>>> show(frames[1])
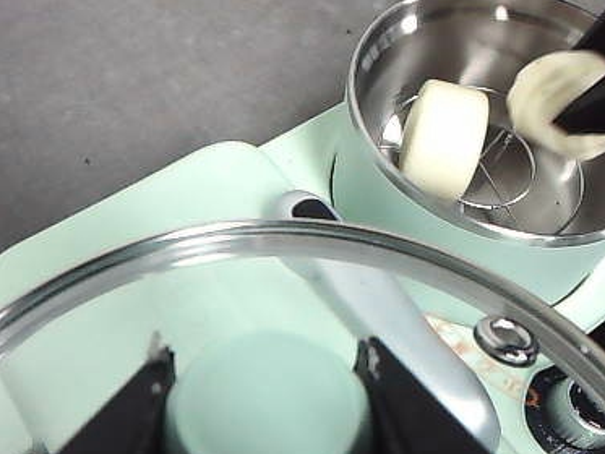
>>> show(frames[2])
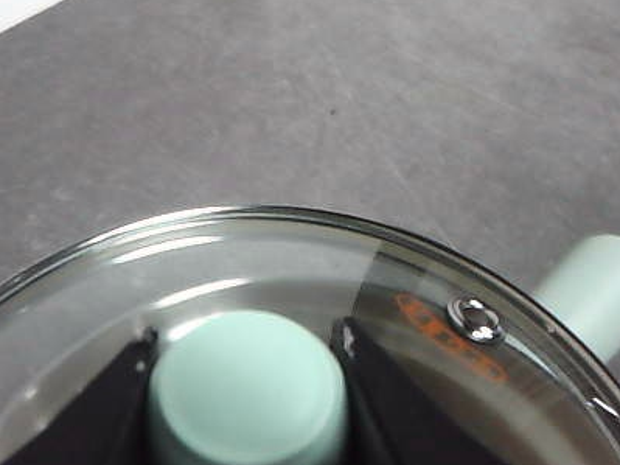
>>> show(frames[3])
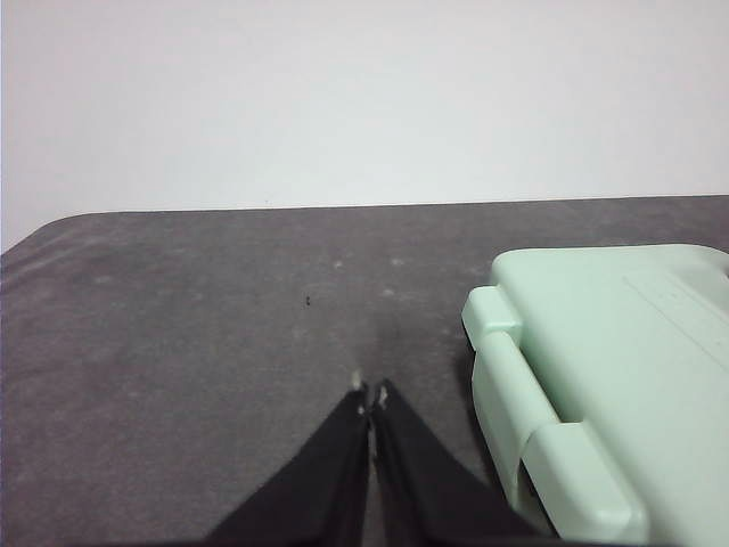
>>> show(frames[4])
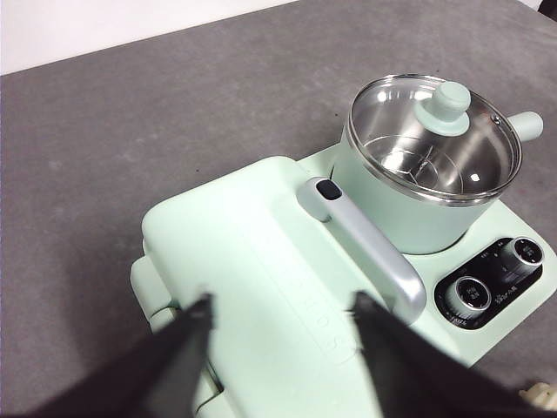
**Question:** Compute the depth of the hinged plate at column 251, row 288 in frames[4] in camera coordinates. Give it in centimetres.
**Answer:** 31.2cm

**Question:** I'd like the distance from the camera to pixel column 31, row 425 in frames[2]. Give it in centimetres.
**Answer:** 8.8cm

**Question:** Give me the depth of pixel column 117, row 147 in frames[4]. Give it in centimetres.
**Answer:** 50.1cm

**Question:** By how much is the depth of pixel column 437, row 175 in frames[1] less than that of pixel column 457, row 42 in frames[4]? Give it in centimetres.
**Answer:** 38.0cm

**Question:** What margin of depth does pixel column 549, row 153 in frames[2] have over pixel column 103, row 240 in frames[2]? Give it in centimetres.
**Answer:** 29.6cm

